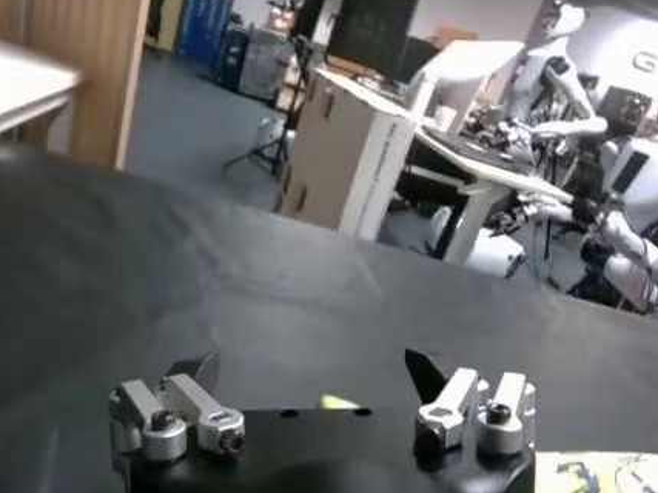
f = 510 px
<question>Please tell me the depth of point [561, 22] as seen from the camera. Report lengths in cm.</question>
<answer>281 centimeters</answer>
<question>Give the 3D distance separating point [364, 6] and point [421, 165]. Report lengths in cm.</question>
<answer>232 centimeters</answer>
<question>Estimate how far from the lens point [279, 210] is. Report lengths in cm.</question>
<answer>191 centimeters</answer>
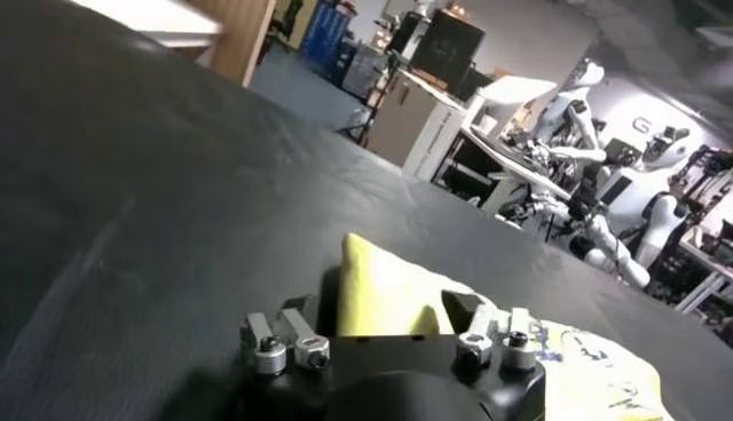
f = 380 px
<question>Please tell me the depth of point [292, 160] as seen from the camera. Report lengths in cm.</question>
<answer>42 centimeters</answer>
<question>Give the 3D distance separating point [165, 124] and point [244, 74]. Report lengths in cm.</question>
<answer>74 centimeters</answer>
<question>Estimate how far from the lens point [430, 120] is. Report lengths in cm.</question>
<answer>119 centimeters</answer>
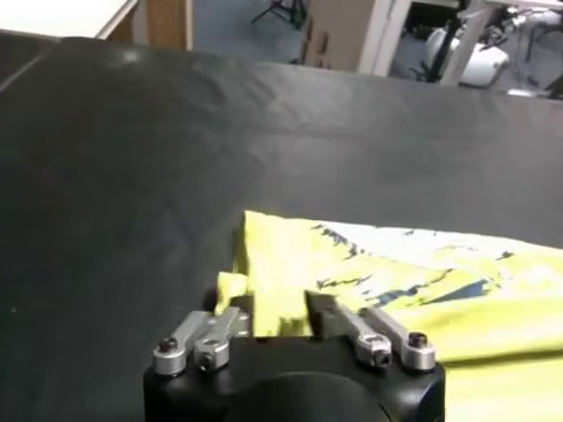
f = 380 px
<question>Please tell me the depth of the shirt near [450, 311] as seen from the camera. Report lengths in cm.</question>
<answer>27 centimeters</answer>
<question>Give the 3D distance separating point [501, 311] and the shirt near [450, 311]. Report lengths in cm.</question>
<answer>3 centimeters</answer>
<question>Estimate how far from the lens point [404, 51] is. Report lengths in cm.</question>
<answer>323 centimeters</answer>
